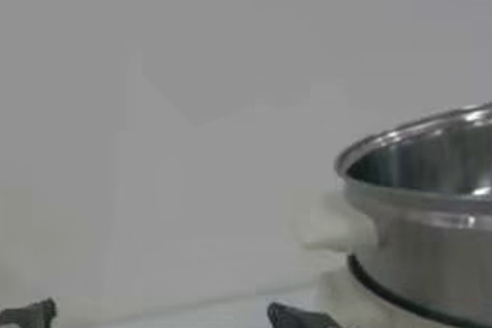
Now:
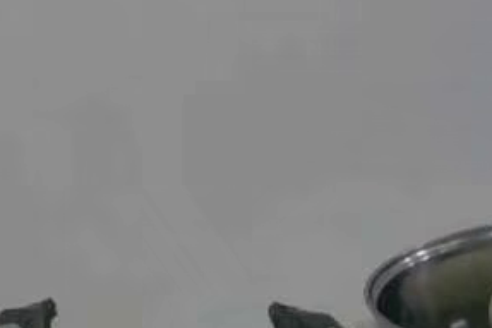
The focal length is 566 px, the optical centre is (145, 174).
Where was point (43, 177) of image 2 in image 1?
[18, 77]
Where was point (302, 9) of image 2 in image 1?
out of view
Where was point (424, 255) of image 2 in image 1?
[395, 136]
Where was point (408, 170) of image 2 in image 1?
[384, 69]
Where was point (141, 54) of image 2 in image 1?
out of view
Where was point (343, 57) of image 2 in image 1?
out of view
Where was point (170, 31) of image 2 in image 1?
out of view
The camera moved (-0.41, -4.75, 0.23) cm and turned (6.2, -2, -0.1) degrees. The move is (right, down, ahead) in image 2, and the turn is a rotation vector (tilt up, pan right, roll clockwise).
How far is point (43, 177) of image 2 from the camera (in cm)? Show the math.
In image 1: (18, 77)
Lens distortion: small
Corrected for the turn = (18, 77) rotated by (-6.2, 2, 0.1) degrees = (40, 139)
Parallax in y = 139 - 177 = -38 px
Pixels from centre = 139 - 174 = -35 px
Depth = (focal length · move down - pixels from centre · move ahead) / parallax = (566 · (-4.75) - (-35) · 0.23) / (-38) = (-2688.5 - (-8.05)) / (-38) = -2680.45 / (-38) = 70.5 cm
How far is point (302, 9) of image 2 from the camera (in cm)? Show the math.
In image 1: out of view, so can't triangulate
Estimated depth ≈ 66.7 cm
